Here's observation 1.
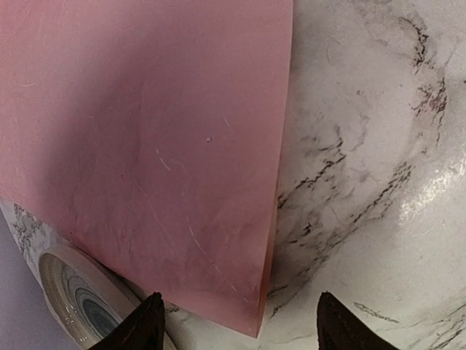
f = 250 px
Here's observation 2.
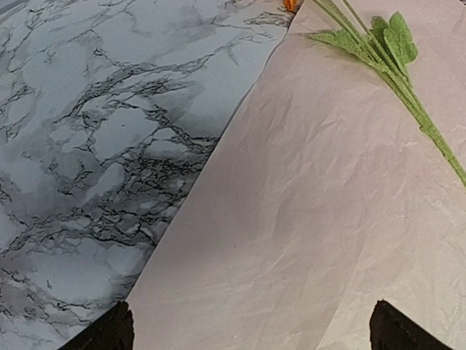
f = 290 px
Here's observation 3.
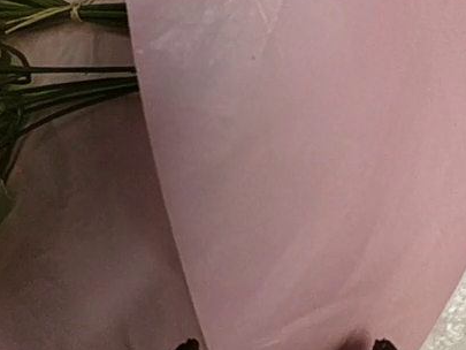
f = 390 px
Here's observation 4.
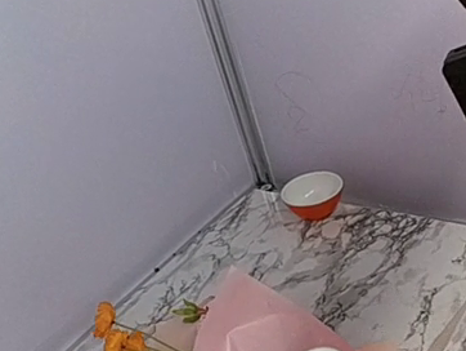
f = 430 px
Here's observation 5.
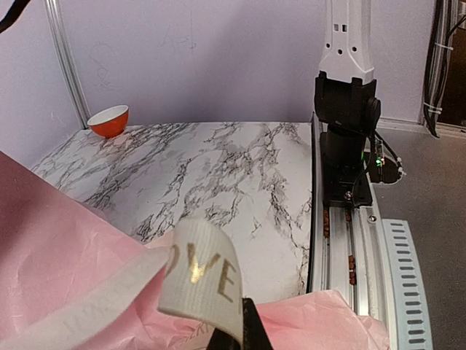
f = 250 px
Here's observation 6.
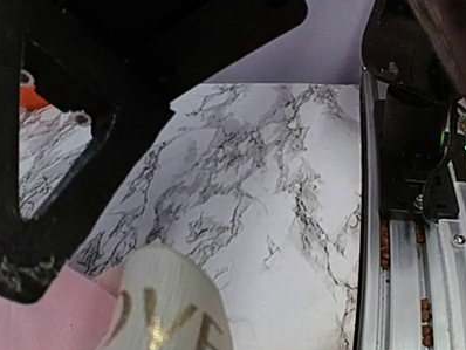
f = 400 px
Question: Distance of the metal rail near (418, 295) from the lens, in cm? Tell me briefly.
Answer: Approximately 24.3 centimeters.

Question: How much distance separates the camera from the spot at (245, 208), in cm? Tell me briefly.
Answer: 33.2 centimeters.

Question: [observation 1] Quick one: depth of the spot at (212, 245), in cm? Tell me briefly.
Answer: Estimated at 11.6 centimeters.

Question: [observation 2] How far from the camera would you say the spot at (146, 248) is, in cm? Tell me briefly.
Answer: Maybe 20.5 centimeters.

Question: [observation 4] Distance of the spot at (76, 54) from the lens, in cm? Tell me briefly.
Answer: 70.5 centimeters or so.

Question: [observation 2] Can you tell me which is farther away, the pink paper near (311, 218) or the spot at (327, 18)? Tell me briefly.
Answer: The spot at (327, 18) is farther.

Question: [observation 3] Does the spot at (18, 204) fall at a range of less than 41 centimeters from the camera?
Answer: Yes.

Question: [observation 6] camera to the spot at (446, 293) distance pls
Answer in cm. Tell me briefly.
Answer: I'd say 23.8 centimeters.

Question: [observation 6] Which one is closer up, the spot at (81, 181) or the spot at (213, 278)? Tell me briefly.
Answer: The spot at (81, 181) is nearer.

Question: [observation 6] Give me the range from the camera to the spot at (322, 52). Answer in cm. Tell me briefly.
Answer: 55.1 centimeters.

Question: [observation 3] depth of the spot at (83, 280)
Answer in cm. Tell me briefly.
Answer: Close to 15.4 centimeters.

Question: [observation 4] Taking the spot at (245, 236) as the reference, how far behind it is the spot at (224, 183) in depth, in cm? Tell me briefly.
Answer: The spot at (224, 183) sits 13.9 centimeters further back.

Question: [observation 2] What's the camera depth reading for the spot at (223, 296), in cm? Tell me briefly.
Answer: Its depth is about 19.3 centimeters.

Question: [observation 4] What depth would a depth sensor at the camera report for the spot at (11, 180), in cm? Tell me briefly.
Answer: I'd say 64.7 centimeters.

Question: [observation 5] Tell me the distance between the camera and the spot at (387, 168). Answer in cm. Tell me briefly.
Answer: Around 35.3 centimeters.

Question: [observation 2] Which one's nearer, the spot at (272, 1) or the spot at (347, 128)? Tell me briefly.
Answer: The closer one is the spot at (347, 128).

